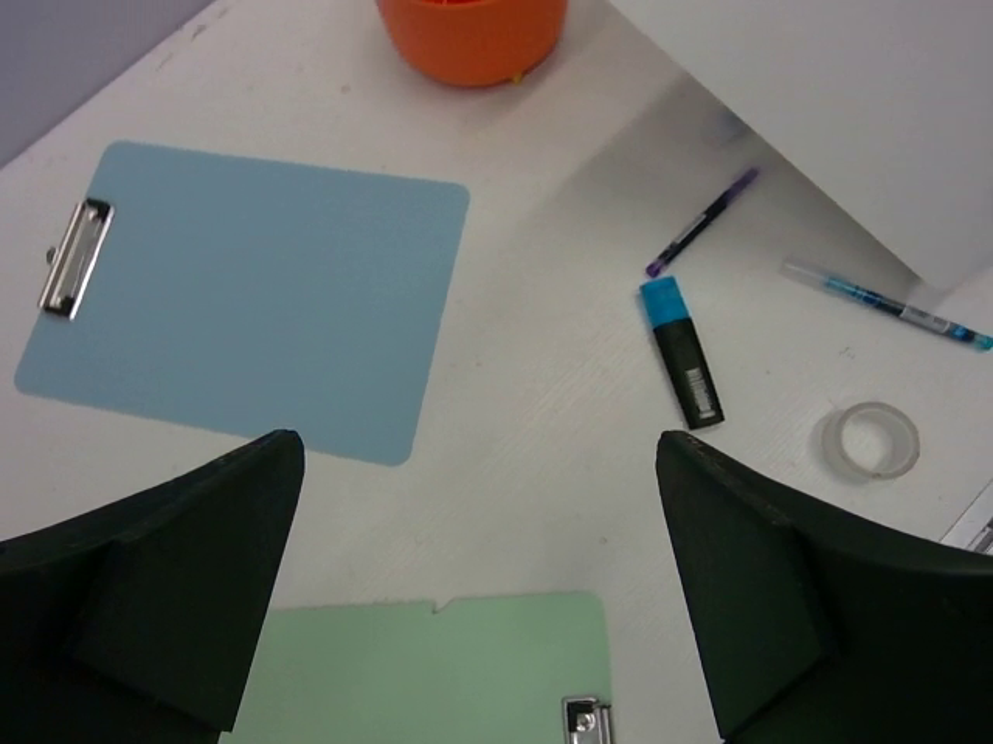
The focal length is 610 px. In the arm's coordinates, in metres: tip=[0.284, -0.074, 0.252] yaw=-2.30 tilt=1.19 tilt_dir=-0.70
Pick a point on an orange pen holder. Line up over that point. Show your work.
Orange pen holder: pixel (463, 42)
Spot straight below the gripper: (526, 522)
Offset right in the image ≈ -0.033 m
Offset up in the image ≈ 0.318 m
Image right, in the arm's axes = (cos(yaw), sin(yaw)) = (cos(-2.30), sin(-2.30)) = (-0.666, -0.746)
Image up, in the arm's axes = (-sin(yaw), cos(yaw)) = (0.746, -0.666)
Move = offset right × image right + offset up × image up = -0.033 × (-0.666, -0.746) + 0.318 × (0.746, -0.666) = (0.259, -0.187) m
New position = tip + move = (0.284, -0.074) + (0.259, -0.187) = (0.543, -0.261) m
Distance to move = √(0.259² + (-0.187)²) = 0.319 m
Lined up already (within 0.02 m)? 0.319 ≥ 0.02, so no
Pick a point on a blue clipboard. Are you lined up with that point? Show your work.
Blue clipboard: pixel (264, 295)
Spot straight below the gripper: (526, 522)
Offset right in the image ≈ -0.191 m
Offset up in the image ≈ 0.167 m
Image right, in the arm's axes = (cos(yaw), sin(yaw)) = (cos(-2.30), sin(-2.30)) = (-0.666, -0.746)
Image up, in the arm's axes = (-sin(yaw), cos(yaw)) = (0.746, -0.666)
Move = offset right × image right + offset up × image up = -0.191 × (-0.666, -0.746) + 0.167 × (0.746, -0.666) = (0.252, 0.031) m
New position = tip + move = (0.284, -0.074) + (0.252, 0.031) = (0.536, -0.043) m
Distance to move = √(0.252² + 0.031²) = 0.254 m
Lined up (within 0.02 m)? 0.254 ≥ 0.02, so no
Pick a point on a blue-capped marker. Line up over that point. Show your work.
Blue-capped marker: pixel (677, 340)
Spot straight below the gripper: (526, 522)
Offset right in the image ≈ 0.103 m
Offset up in the image ≈ 0.115 m
Image right, in the arm's axes = (cos(yaw), sin(yaw)) = (cos(-2.30), sin(-2.30)) = (-0.666, -0.746)
Image up, in the arm's axes = (-sin(yaw), cos(yaw)) = (0.746, -0.666)
Move = offset right × image right + offset up × image up = 0.103 × (-0.666, -0.746) + 0.115 × (0.746, -0.666) = (0.017, -0.153) m
New position = tip + move = (0.284, -0.074) + (0.017, -0.153) = (0.301, -0.227) m
Distance to move = √(0.017² + (-0.153)²) = 0.154 m
Lined up already (within 0.02 m)? 0.154 ≥ 0.02, so no
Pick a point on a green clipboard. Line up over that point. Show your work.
Green clipboard: pixel (501, 670)
Spot straight below the gripper: (526, 522)
Offset right in the image ≈ -0.017 m
Offset up in the image ≈ -0.089 m
Image right, in the arm's axes = (cos(yaw), sin(yaw)) = (cos(-2.30), sin(-2.30)) = (-0.666, -0.746)
Image up, in the arm's axes = (-sin(yaw), cos(yaw)) = (0.746, -0.666)
Move = offset right × image right + offset up × image up = -0.017 × (-0.666, -0.746) + (-0.089) × (0.746, -0.666) = (-0.055, 0.072) m
New position = tip + move = (0.284, -0.074) + (-0.055, 0.072) = (0.229, -0.002) m
Distance to move = √((-0.055)² + 0.072²) = 0.091 m
Lined up already (within 0.02 m)? 0.091 ≥ 0.02, so no
